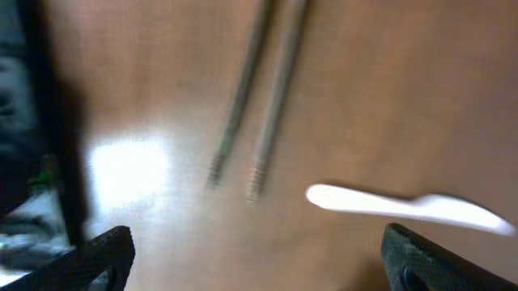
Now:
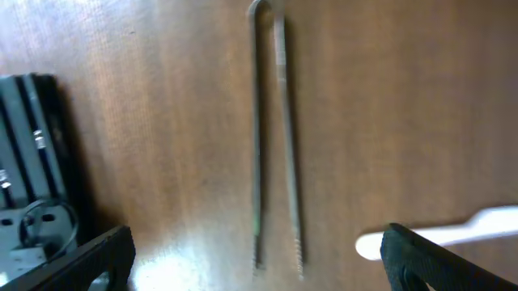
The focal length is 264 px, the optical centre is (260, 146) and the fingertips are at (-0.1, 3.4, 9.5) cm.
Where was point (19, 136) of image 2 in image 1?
out of view
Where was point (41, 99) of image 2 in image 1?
out of view
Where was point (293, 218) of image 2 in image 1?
[258, 149]
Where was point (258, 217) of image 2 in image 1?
[227, 137]
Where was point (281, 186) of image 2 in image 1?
[258, 112]
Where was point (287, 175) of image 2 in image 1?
[268, 104]
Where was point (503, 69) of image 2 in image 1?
out of view
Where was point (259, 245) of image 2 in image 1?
[221, 163]
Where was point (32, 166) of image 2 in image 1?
out of view
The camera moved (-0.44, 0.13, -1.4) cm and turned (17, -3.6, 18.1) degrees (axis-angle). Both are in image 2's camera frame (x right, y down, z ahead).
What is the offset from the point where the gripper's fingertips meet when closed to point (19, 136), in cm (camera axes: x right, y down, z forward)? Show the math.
In image 1: out of view, so can't triangulate
Estimated depth ≈ 19.7 cm
Right of the camera ≈ -18.2 cm
Down from the camera ≈ -0.8 cm
Offset = (right, down, depth) - fingertips = (-18.2, -0.8, 19.7) - (-0.1, 3.4, 9.5) = (-18.1, -4.2, 10.2) cm
Between the fingers? no
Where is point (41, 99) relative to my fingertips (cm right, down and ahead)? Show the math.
In image 1: out of view, so can't triangulate
Estimated depth ≈ 19.8 cm
Right of the camera ≈ -16.6 cm
Down from the camera ≈ -3.6 cm
Offset = (right, down, depth) - fingertips = (-16.6, -3.6, 19.8) - (-0.1, 3.4, 9.5) = (-16.5, -7.0, 10.3) cm
Between the fingers? no
